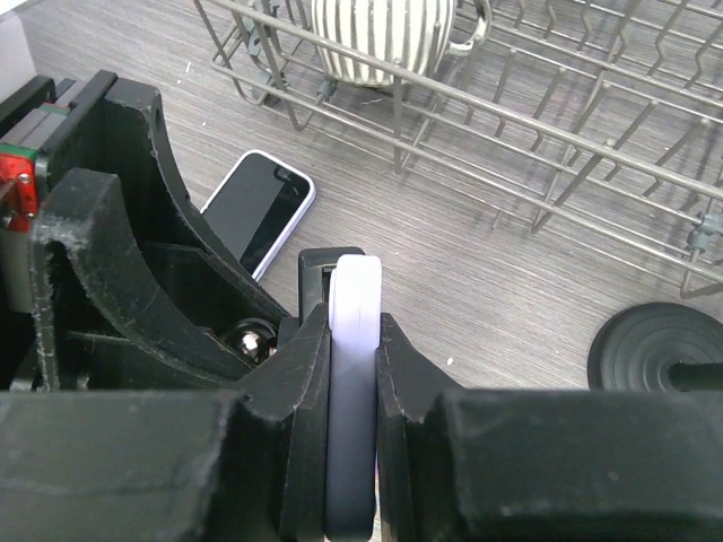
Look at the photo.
1. How much is the distance from pixel 308,347 to pixel 495,149 (mm)? Leave out the unit.
326
2. dist pixel 284,130 to pixel 103,320 (mm)? Leave out the unit.
323
3. I need the depth offset of pixel 284,130 relative to pixel 103,320, please. (Unit: mm) Leave out the unit.
291
4. how much behind pixel 308,347 is pixel 495,149
(Unit: mm) Leave out the unit.
274
5. Pixel 588,258: more than 900 mm from the lens or not? (Y/N)
N
6. quick check: pixel 610,374 or pixel 99,49 closer to cam?
pixel 610,374
